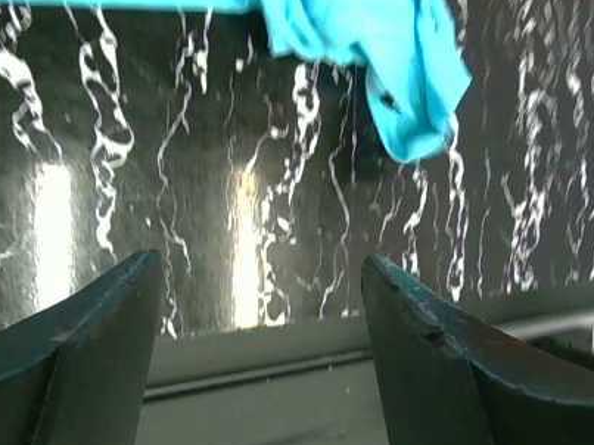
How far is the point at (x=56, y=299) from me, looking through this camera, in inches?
That's 14.0 inches.
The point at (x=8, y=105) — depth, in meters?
I'd estimate 0.330 meters.
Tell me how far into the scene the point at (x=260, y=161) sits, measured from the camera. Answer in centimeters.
That's 43.5 centimeters.
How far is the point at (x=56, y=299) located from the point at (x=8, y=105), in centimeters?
That's roughly 12.3 centimeters.
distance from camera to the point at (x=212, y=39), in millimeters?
I'd say 404 millimeters.
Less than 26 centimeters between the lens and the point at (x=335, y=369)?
No.
